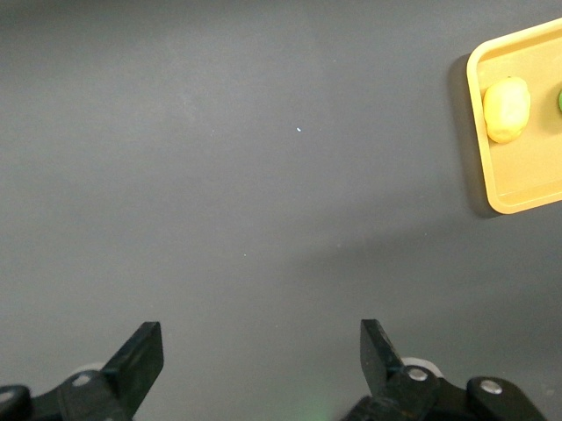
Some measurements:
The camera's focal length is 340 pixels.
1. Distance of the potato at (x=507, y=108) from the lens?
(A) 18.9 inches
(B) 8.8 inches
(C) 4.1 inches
A
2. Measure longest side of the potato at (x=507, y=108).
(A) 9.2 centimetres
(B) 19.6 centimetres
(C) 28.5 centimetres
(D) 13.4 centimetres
A
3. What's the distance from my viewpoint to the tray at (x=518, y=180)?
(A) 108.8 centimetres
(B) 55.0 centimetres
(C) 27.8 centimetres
B
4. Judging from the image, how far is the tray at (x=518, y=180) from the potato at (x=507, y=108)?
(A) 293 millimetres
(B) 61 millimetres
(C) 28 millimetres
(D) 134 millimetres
D
